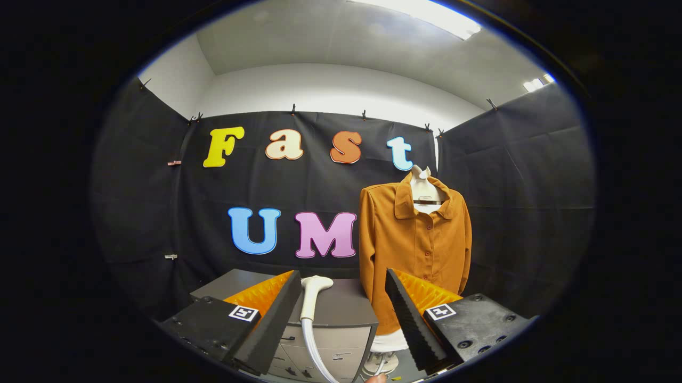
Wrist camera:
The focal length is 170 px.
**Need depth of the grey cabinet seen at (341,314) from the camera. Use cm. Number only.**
37.5

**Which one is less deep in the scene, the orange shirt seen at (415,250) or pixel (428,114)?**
orange shirt seen at (415,250)

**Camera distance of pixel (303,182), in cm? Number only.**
104.3

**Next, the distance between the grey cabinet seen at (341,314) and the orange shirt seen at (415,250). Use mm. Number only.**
314

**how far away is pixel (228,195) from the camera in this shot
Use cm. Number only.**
90.9

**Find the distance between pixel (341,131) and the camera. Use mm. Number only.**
1146

